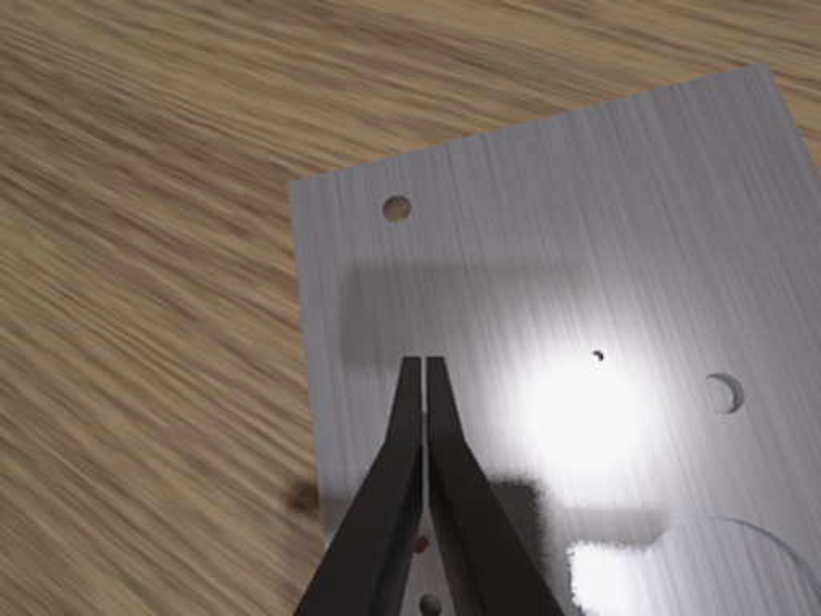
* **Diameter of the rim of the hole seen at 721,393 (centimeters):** 1.2
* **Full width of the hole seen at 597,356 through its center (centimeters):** 0.4
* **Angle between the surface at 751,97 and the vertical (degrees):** 90
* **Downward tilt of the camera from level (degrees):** 71
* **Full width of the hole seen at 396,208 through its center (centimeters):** 1.1
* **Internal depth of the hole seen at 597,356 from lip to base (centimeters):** 0.6
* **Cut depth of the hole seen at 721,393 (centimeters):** 0.6
